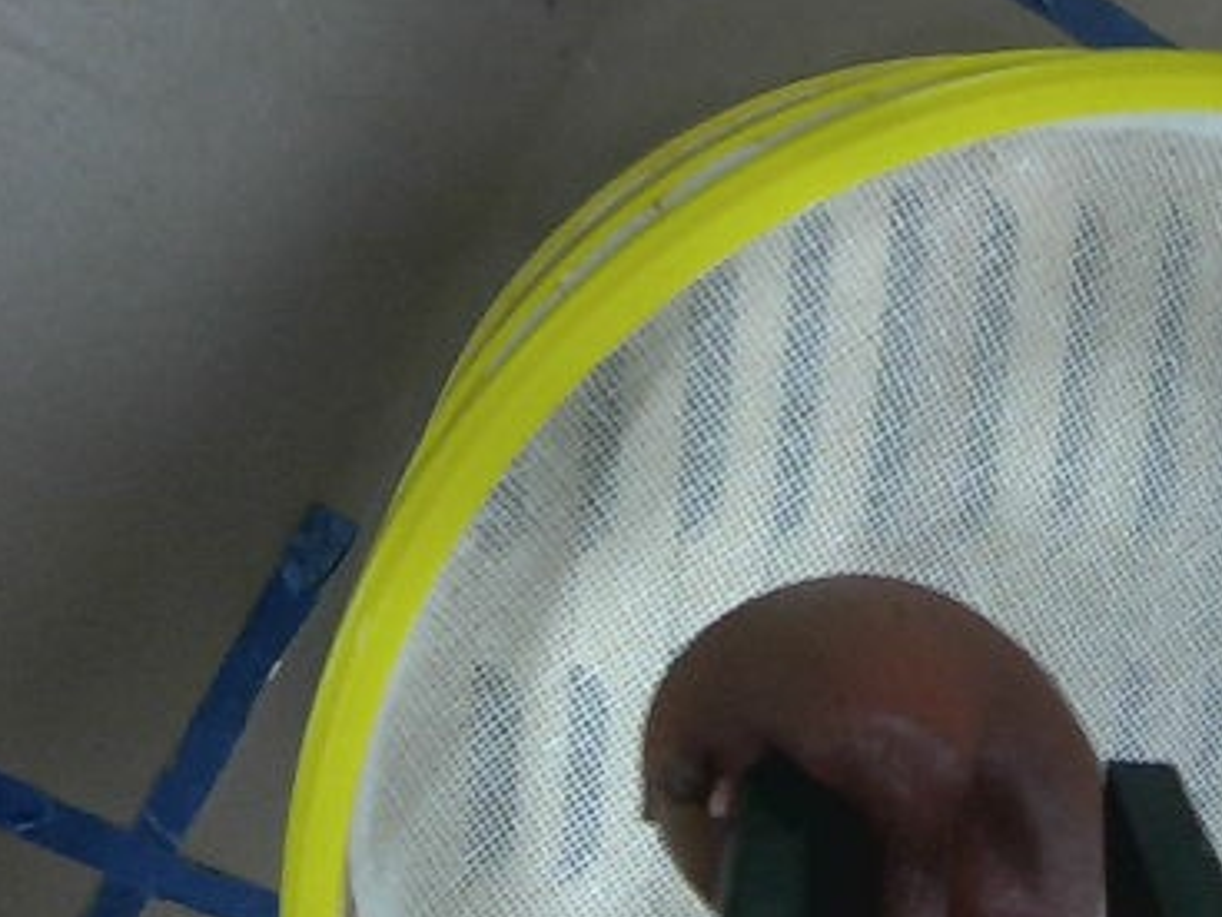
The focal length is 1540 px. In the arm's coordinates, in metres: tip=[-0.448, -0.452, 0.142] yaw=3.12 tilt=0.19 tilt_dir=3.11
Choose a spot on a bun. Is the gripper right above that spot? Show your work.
Bun: at (865, 715)
Where the gripper would land: (958, 870)
Error right in the image ≈ -0.009 m
Error up in the image ≈ 0.018 m
Image right, in the arm's axes = (cos(yaw), sin(yaw)) = (cos(3.12), sin(3.12)) = (-1.000, 0.022)
Image up, in the arm's axes = (-sin(yaw), cos(yaw)) = (-0.022, -1.000)
Move = error right * image right + error up * image up = -0.009 * (-1.000, 0.022) + 0.018 * (-0.022, -1.000) = (0.009, -0.018) m
Target = tip + move = (-0.448, -0.452) + (0.009, -0.018) = (-0.439, -0.470) m
Distance to move = sqrt(0.009^2 + (-0.018)^2) = 0.02012 m
Lined up (within 0.02 m)? 0.02012 >= 0.02, so no
